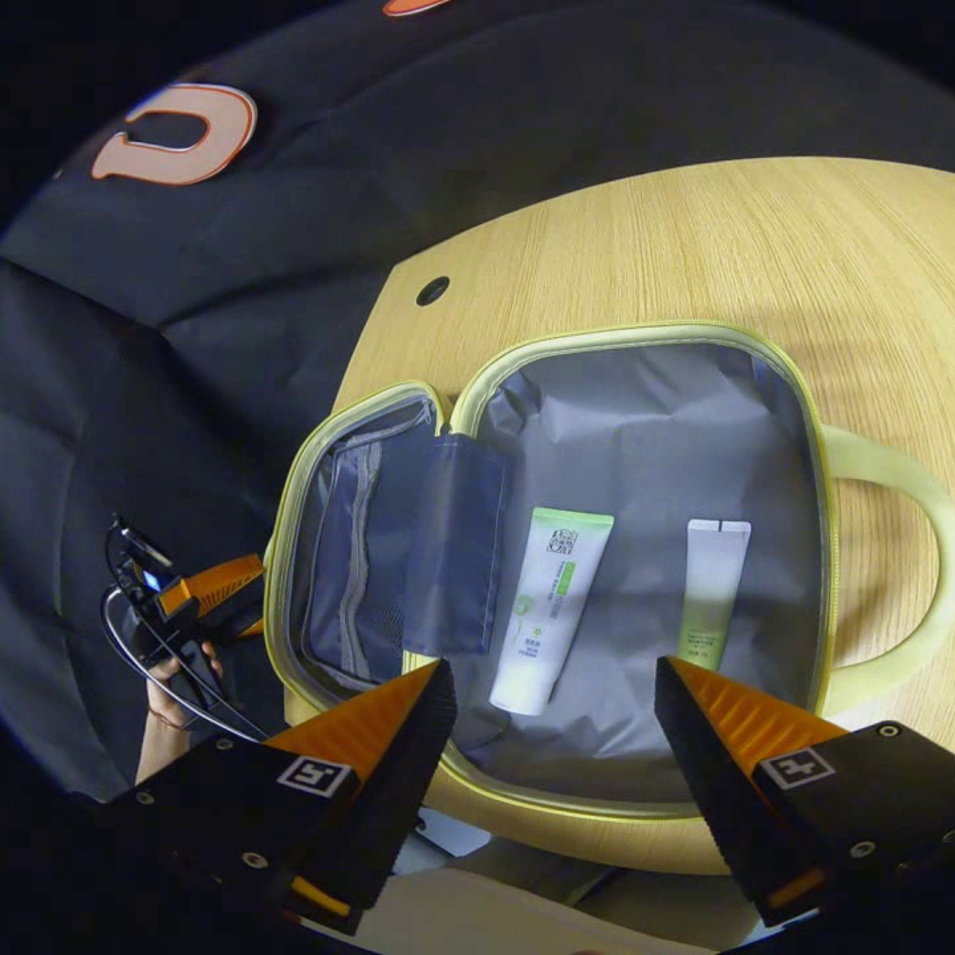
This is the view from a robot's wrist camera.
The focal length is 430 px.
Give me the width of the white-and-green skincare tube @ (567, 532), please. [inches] I'd estimate 1.8 in.
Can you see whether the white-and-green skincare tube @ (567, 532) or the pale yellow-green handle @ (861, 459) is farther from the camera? The white-and-green skincare tube is farther.
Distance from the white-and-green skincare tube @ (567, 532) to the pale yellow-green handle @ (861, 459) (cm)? About 19.6 cm apart.
